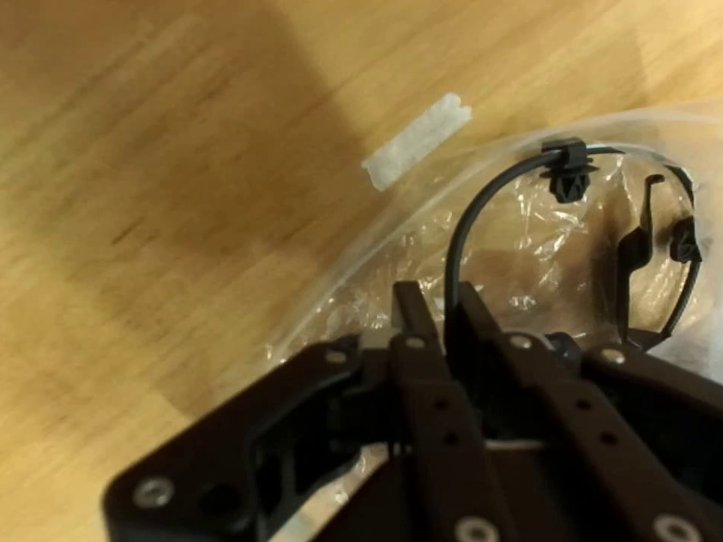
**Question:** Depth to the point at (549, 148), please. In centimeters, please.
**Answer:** approximately 19.2 cm

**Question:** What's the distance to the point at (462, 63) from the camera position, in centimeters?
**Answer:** approximately 18.2 cm

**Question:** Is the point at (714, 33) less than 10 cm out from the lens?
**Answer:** no

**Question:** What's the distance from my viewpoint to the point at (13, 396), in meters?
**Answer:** approximately 0.174 m

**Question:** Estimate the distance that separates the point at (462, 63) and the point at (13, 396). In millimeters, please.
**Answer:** approximately 181 mm

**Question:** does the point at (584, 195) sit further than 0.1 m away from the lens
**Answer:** yes

